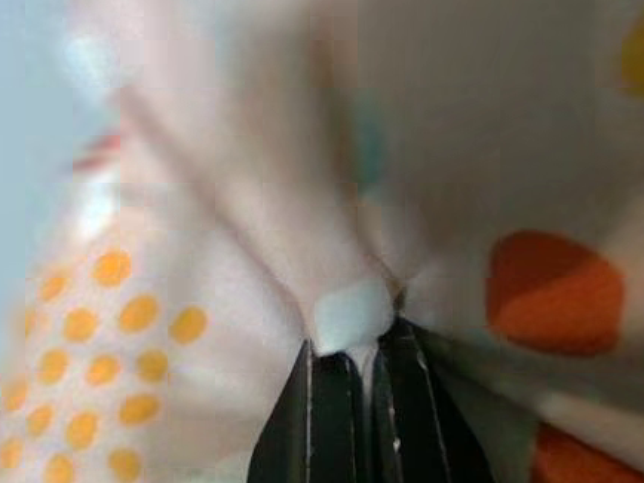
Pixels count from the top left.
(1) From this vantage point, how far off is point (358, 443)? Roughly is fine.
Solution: Estimated at 8 centimetres.
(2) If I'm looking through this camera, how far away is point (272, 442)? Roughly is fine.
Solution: Estimated at 8 centimetres.
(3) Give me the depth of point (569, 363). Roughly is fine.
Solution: About 8 centimetres from the camera.
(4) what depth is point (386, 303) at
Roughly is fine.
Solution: About 9 centimetres.
